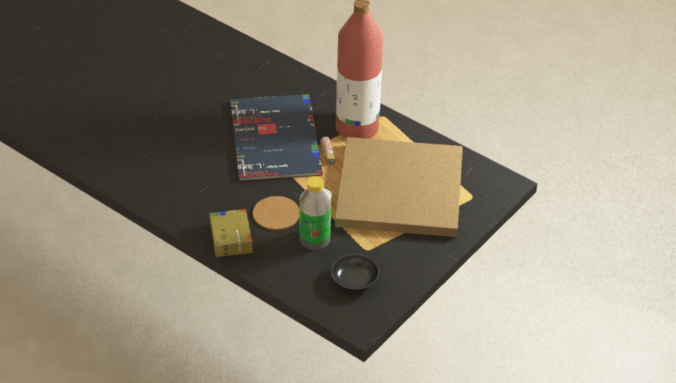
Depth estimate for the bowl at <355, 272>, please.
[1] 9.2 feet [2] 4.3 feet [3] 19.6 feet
1
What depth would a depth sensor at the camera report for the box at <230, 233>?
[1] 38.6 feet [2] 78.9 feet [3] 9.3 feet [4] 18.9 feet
3
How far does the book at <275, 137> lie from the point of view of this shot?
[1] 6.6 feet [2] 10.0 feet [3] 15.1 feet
2
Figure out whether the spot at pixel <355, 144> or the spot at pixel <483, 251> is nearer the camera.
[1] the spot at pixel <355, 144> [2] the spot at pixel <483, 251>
1
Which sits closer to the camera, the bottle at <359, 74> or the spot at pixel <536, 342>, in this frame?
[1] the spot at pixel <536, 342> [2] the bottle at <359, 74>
2
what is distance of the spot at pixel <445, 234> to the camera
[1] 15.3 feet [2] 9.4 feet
2
